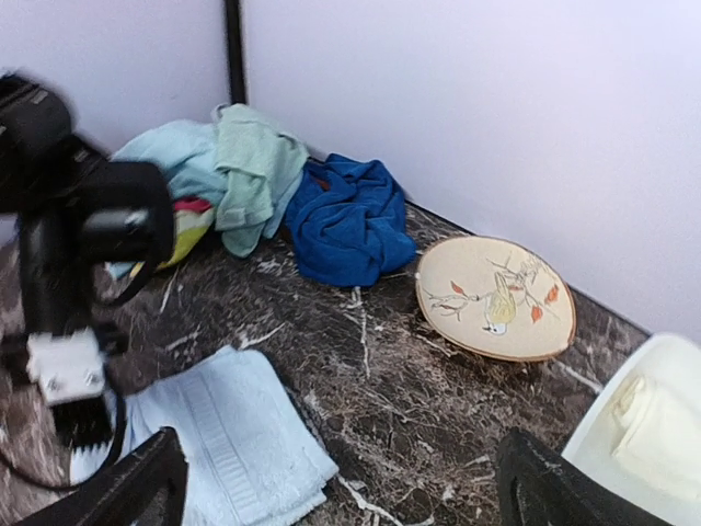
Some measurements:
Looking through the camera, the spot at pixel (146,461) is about 7.3 cm away.
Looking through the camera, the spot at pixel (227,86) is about 76.5 cm away.
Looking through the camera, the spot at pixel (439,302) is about 40.1 cm away.
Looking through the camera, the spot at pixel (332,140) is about 67.3 cm away.
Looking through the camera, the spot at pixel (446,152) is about 52.3 cm away.
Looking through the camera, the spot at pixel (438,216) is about 57.9 cm away.
